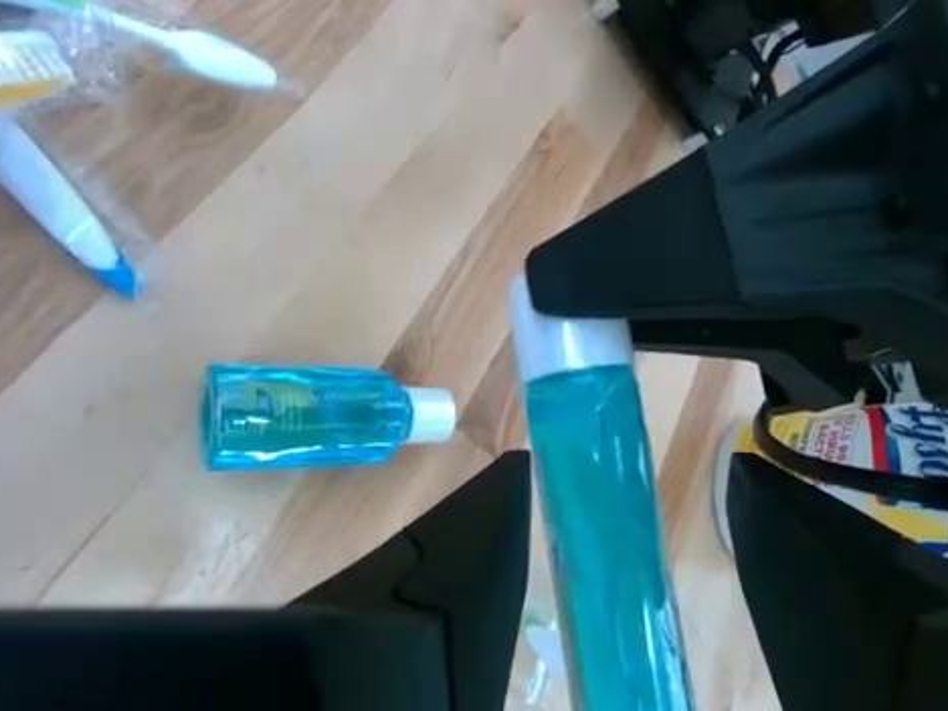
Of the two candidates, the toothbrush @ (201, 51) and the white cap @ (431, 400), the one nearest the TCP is the white cap.
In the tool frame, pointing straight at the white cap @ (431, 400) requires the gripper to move down.
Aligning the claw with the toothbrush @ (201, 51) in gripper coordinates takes 12.9 cm left and 7.7 cm up.
